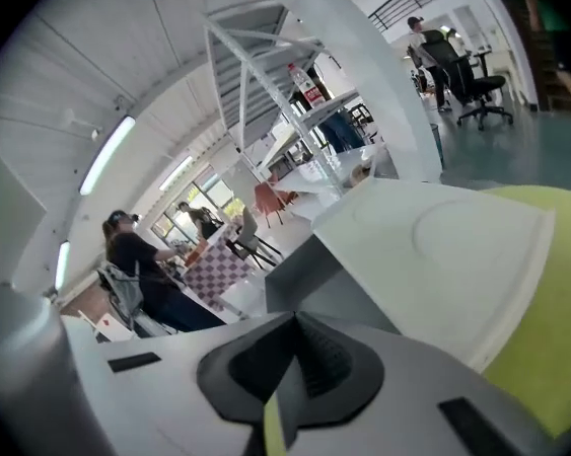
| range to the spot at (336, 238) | 0.19 m |
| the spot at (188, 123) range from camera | 2.81 m |
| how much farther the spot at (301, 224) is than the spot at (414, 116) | 1.87 m |
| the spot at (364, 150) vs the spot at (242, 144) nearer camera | the spot at (364, 150) |
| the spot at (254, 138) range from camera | 2.15 m |
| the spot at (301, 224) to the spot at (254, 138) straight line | 1.52 m |
